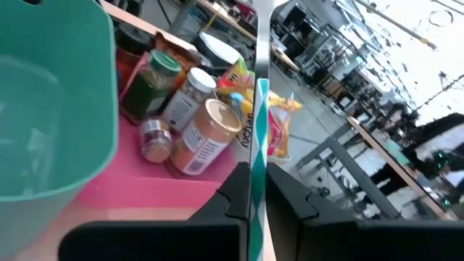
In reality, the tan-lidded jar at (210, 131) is 0.057 metres wide.
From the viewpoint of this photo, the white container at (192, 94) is 0.357 metres away.
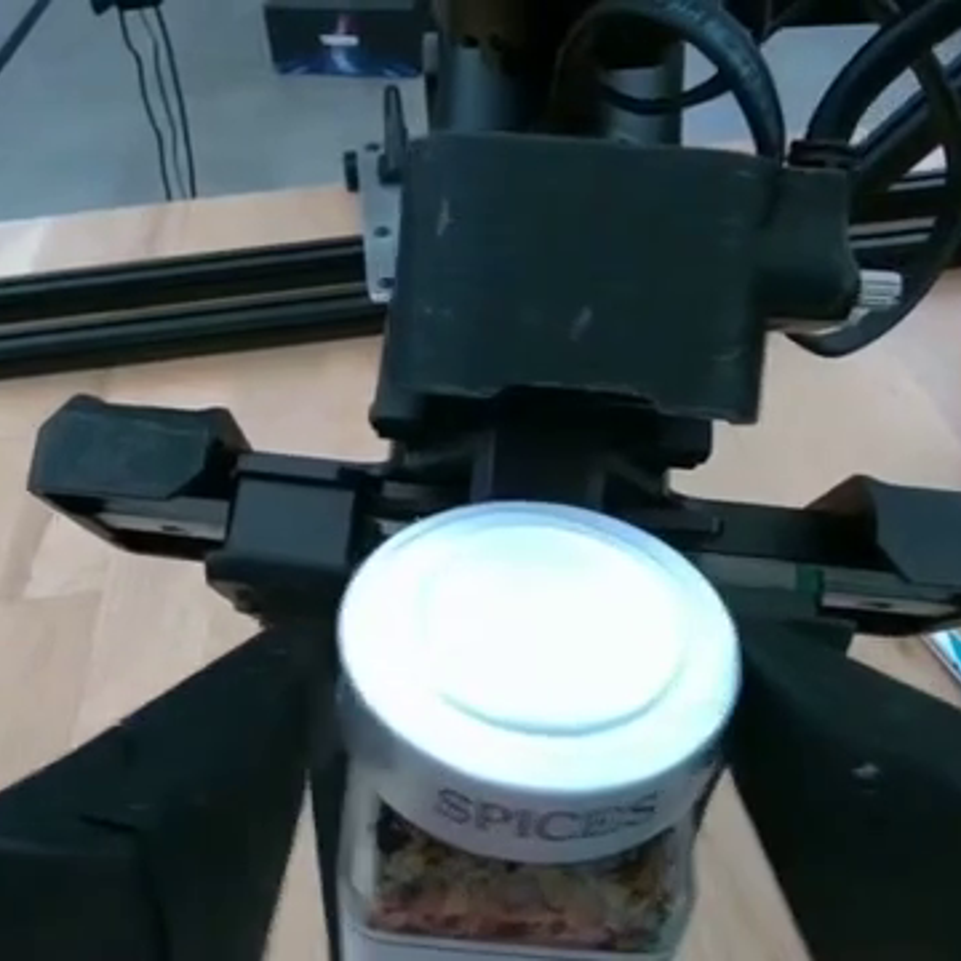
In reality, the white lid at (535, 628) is 0.041 metres wide.
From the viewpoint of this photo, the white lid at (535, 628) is 0.090 metres away.
